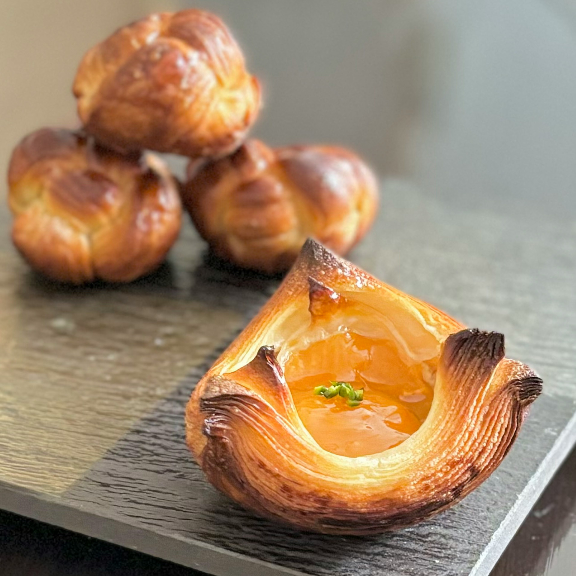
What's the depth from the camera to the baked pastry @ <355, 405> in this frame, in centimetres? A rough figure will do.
Roughly 41 centimetres.
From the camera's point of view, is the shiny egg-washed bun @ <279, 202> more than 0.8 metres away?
No.
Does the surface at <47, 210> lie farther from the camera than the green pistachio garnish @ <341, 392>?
Yes.
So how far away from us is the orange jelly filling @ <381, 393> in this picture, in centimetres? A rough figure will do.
Roughly 42 centimetres.
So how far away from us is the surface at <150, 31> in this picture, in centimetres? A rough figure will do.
Roughly 53 centimetres.
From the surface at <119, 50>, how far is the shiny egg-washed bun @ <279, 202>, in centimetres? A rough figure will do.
Roughly 9 centimetres.
